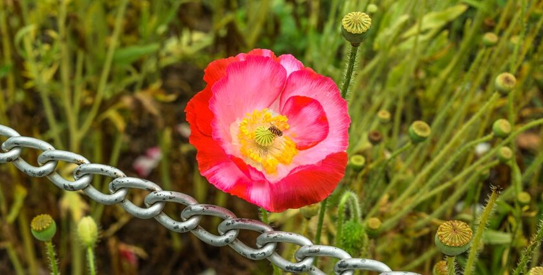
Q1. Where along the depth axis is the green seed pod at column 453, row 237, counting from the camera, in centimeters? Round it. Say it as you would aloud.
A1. Thirty-four centimetres

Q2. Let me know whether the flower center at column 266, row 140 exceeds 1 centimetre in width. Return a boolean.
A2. True

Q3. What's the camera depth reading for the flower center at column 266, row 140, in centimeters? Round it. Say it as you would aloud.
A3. Thirty-eight centimetres

